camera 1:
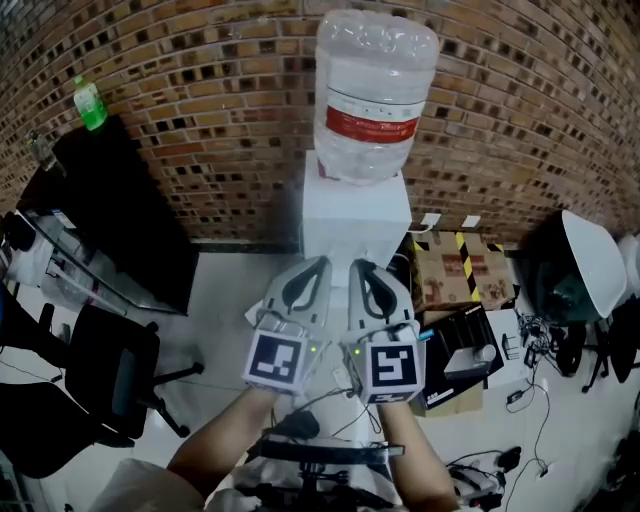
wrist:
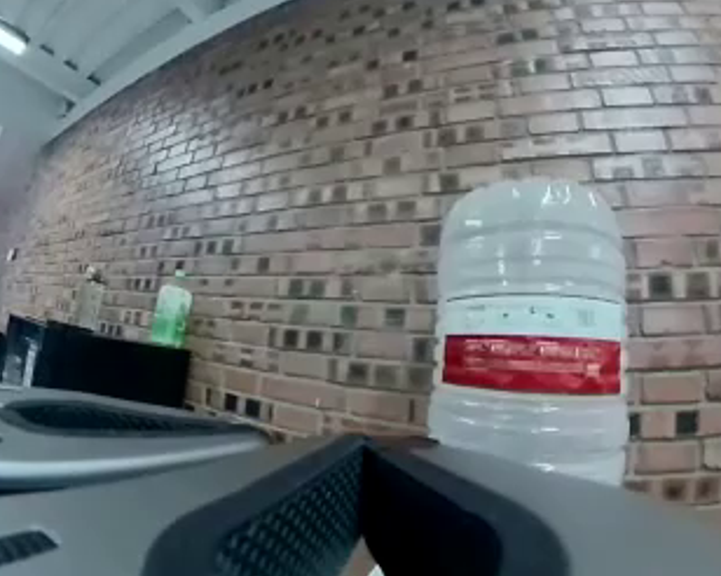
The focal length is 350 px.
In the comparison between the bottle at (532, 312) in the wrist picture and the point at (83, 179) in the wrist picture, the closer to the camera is the bottle at (532, 312) in the wrist picture.
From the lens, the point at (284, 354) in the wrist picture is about 826 mm away.
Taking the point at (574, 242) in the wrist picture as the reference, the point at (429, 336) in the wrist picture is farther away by 352 mm.
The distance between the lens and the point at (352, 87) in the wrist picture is 921 mm.
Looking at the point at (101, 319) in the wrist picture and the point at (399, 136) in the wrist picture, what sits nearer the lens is the point at (399, 136) in the wrist picture.
